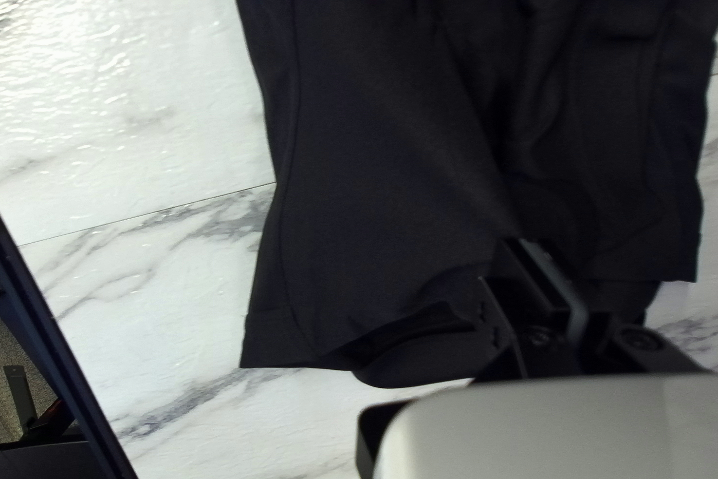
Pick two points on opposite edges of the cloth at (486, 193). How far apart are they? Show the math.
Actual size: about 26.2 cm
Opposite edges: (275, 193), (698, 193)
Apparent size = 698 - 275 = 423 px
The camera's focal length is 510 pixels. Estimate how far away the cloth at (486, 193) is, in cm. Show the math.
Distance from the camera = focal length * actual size / apparent size = 510 * 26.2 / 423 = 31.6 cm
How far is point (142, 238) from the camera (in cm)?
32.9
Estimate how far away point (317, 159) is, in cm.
28.4
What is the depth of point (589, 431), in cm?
6.9
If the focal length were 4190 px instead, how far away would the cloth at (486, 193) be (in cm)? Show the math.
Distance from the camera = focal length * actual size / apparent size = 4190 * 26.2 / 423 = 259.5 cm
